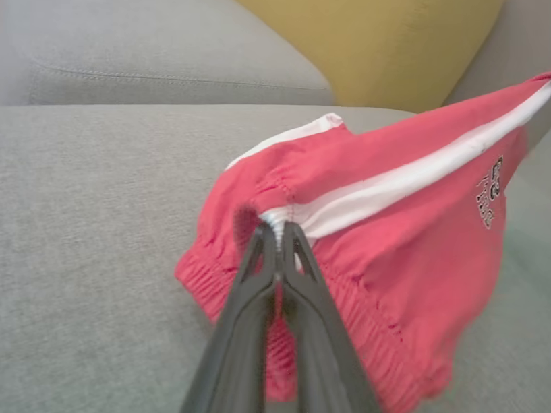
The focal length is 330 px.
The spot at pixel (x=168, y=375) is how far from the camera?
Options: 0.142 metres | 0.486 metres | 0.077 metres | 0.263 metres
0.142 metres
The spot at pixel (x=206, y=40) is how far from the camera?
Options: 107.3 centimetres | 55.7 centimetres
55.7 centimetres
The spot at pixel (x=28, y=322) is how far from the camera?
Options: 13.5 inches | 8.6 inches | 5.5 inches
5.5 inches
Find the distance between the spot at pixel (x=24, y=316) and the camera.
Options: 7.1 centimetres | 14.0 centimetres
14.0 centimetres
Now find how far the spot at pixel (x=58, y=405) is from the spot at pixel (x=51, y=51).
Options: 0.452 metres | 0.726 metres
0.452 metres
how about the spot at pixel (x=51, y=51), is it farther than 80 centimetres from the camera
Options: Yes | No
No
